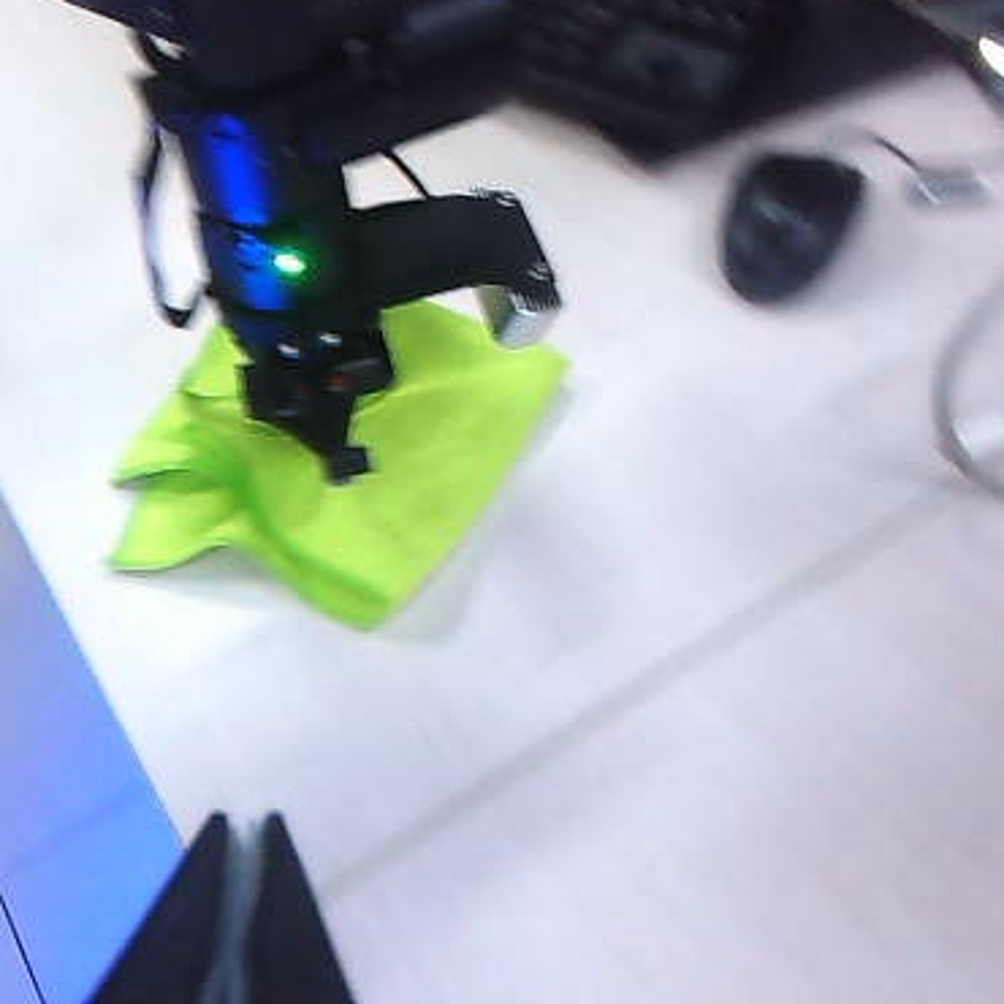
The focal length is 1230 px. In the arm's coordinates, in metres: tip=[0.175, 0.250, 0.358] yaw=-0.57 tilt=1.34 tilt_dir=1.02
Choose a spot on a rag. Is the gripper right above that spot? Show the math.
Rag: at (411, 473)
Going straight down, the gripper lands: below the image
Offset right in the image ~ 0.004 m
Offset up in the image ~ 0.296 m
Image right, in the arm's axes = (cos(yaw), sin(yaw)) = (cos(-0.57), sin(-0.57)) = (0.842, -0.540)
Image up, in the arm's axes = (-sin(yaw), cos(yaw)) = (0.540, 0.842)
Move = offset right * image right + offset up * image up = 0.004 * (0.842, -0.540) + 0.296 * (0.540, 0.842) = (0.163, 0.247) m
New position = tip + move = (0.175, 0.250) + (0.163, 0.247) = (0.338, 0.497) m
Length of the move = sqrt(0.163**2 + 0.247**2) = 0.296 m
Lined up (within 0.02 m)? 0.296 >= 0.02, so no
